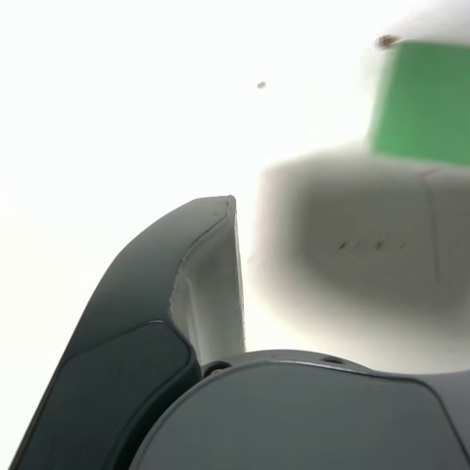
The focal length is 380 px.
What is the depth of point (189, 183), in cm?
21.9
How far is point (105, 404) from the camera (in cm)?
6.2
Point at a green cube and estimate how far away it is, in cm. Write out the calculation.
Location: (446, 103)
Opposite edges: (437, 162), (454, 44)
Size in pixels = sqrt((454 - 437)^2 + (162 - 44)^2) = 119 px
Real size ≈ 4.0 cm
Distance = focal length * real size / size in pixels = 380 * 4.0 / 119 = 12.8 cm
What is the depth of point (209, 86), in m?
0.194
